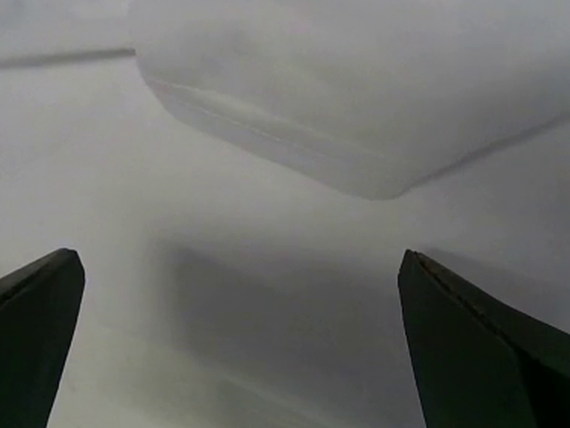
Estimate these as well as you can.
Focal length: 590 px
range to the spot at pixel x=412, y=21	15.5 cm.
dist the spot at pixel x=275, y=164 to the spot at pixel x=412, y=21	5.5 cm.
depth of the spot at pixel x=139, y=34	18.1 cm.
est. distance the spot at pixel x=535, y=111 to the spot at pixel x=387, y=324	7.1 cm.
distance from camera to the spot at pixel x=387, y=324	17.4 cm.
